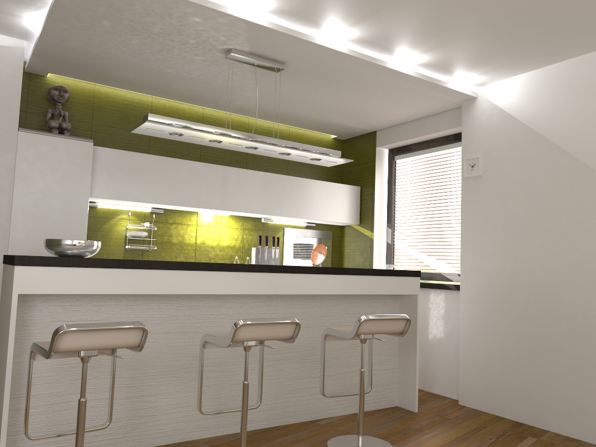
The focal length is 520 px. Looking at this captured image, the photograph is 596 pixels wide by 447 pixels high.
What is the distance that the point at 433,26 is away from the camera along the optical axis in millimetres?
3431

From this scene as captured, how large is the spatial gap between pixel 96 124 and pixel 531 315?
13.1ft

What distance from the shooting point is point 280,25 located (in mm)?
3397

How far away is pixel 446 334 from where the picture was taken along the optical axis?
4.75m

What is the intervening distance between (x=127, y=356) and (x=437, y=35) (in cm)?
293

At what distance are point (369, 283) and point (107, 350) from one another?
201 cm

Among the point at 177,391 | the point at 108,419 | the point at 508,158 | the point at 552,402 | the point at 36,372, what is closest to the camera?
the point at 108,419

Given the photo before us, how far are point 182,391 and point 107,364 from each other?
513 millimetres

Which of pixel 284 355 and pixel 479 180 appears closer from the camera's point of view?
pixel 284 355

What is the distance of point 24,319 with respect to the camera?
2.80 meters

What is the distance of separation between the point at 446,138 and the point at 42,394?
13.4 ft

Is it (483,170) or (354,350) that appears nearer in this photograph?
(354,350)

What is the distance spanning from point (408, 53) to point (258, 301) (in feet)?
7.04

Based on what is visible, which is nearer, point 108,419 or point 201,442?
point 108,419

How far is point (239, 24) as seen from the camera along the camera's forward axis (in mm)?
3322

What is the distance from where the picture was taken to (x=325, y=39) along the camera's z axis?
3.69 m

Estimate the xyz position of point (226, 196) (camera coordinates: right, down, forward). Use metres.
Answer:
(-0.69, -0.26, 4.93)

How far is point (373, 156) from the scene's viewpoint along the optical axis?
5.76 m

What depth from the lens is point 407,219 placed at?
554cm

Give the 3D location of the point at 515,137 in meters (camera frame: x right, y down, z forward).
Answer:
(1.77, -0.70, 4.19)

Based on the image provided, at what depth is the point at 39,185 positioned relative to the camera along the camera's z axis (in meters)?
3.91

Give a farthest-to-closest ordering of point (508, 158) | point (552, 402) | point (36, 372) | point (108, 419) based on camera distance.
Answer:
point (508, 158)
point (552, 402)
point (36, 372)
point (108, 419)

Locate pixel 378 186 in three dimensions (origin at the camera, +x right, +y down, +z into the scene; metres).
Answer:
(0.90, -0.41, 5.74)
